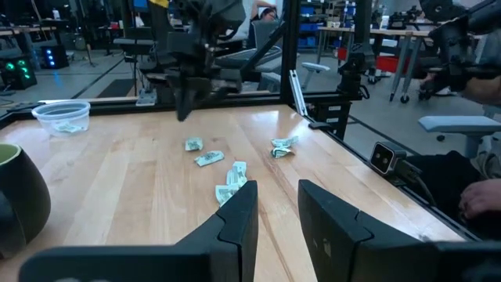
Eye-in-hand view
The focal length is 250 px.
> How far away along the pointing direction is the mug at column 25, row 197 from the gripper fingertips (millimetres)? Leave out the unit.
126
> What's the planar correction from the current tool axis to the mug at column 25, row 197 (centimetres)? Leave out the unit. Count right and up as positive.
-24.4, -8.3
